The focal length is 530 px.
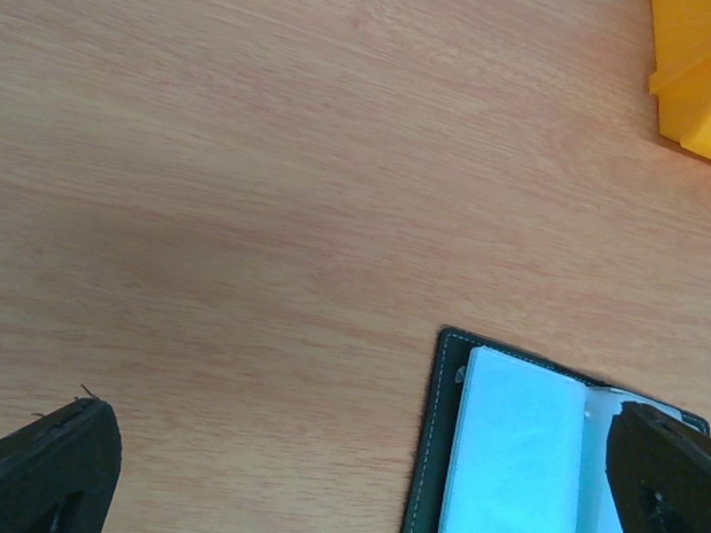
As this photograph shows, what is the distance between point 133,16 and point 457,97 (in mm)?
160

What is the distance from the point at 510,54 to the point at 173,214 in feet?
0.691

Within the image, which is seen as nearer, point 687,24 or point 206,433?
point 206,433

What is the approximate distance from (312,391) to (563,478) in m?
0.112

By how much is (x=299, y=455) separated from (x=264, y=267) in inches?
2.91

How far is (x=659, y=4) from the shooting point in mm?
346

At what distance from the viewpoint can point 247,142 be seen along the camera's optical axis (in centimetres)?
22.6

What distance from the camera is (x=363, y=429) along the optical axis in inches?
8.24

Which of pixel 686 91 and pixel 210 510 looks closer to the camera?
pixel 210 510

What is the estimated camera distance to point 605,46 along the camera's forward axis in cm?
32.7

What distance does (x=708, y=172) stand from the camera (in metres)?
0.327

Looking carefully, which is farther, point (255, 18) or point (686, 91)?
point (686, 91)

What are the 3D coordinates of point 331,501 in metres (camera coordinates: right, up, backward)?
(-0.009, -0.087, -0.198)

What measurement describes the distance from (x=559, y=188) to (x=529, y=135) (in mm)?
33

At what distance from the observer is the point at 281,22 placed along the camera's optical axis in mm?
249

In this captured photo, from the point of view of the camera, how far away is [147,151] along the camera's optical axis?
21.0cm

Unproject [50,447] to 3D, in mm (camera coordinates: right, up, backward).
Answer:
(-44, -26, -77)

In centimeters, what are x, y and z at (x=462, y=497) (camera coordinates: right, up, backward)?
(4.2, -9.0, -20.6)

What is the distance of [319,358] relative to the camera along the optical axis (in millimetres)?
211

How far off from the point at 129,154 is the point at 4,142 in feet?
0.141

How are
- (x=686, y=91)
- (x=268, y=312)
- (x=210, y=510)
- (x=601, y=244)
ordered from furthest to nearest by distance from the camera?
1. (x=686, y=91)
2. (x=601, y=244)
3. (x=268, y=312)
4. (x=210, y=510)

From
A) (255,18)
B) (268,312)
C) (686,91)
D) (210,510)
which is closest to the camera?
(210,510)

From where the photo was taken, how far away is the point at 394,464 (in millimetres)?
210
